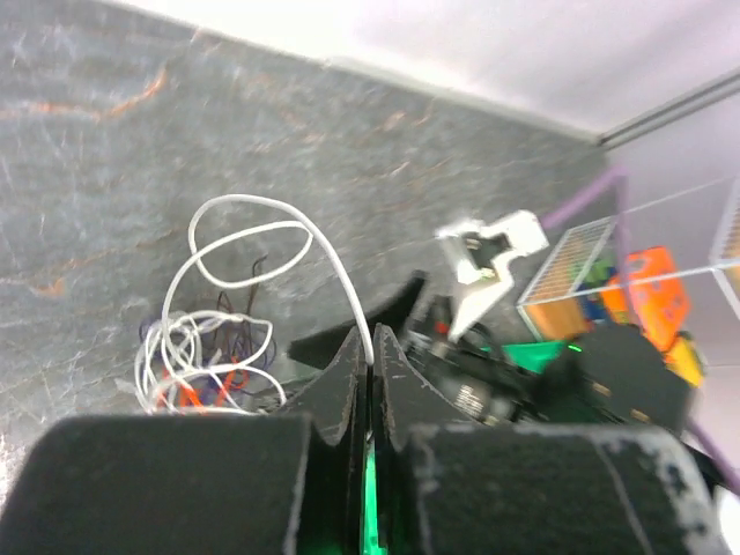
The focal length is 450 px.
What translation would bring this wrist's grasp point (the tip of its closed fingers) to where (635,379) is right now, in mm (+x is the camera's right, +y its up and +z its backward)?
(131, -31, -75)

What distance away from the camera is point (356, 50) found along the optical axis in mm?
547

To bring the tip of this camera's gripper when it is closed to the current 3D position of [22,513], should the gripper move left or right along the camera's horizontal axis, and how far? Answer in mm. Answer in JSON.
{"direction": "left", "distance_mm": 21}

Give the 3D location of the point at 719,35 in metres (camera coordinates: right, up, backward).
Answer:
(0.467, 0.332, -0.613)

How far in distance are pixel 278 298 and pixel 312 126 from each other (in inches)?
7.83

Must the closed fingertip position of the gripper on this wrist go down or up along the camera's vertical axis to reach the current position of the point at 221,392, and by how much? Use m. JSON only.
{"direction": "down", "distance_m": 0.079}

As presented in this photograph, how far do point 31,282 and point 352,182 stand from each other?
12.27 inches

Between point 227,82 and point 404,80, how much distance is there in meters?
0.240

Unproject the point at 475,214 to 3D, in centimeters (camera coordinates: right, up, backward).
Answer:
(13.3, 8.7, -61.4)

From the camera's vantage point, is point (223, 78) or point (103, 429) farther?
point (223, 78)

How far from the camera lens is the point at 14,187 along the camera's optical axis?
0.343m

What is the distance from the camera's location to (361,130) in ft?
1.760

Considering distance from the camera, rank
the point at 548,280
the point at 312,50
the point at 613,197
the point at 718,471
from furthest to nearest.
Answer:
the point at 613,197 > the point at 548,280 > the point at 312,50 > the point at 718,471

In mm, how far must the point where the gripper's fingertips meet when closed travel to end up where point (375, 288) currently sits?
352

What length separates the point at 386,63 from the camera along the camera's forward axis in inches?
22.61

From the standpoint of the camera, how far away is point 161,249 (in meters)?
0.390

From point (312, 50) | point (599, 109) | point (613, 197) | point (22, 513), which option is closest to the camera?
point (22, 513)

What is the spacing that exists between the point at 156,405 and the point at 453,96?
537 mm

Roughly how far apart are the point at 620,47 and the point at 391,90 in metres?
0.325

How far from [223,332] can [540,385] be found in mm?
272

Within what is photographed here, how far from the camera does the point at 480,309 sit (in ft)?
0.882

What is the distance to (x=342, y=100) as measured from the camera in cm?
53.0

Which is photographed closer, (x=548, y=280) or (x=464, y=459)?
(x=464, y=459)

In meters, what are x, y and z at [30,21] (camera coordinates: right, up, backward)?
(-0.286, 0.213, -0.372)

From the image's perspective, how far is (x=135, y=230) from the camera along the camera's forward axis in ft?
1.254

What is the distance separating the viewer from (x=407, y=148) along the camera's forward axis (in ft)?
1.872
